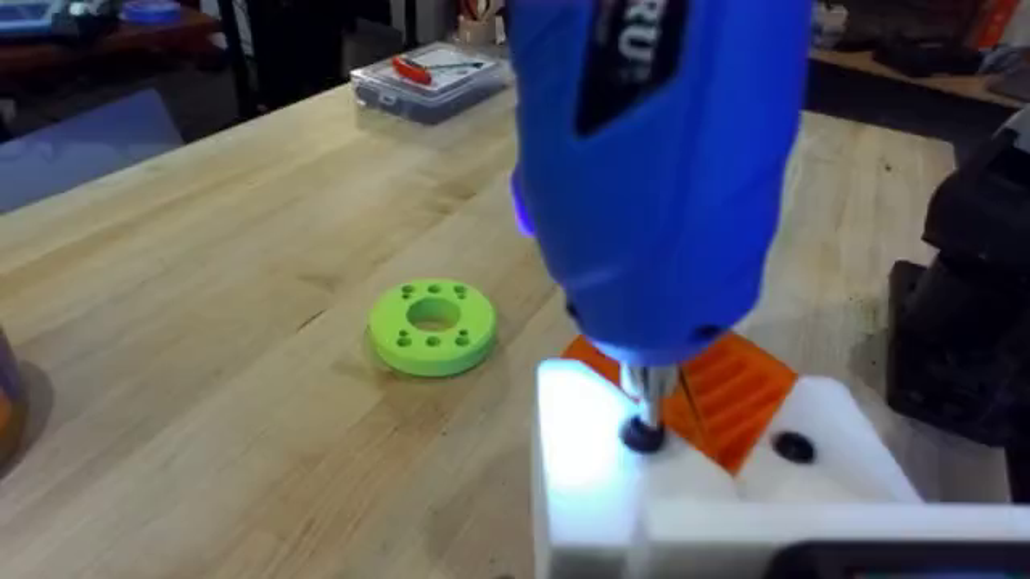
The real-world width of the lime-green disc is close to 3.4 inches.
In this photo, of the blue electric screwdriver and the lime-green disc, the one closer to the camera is the blue electric screwdriver.
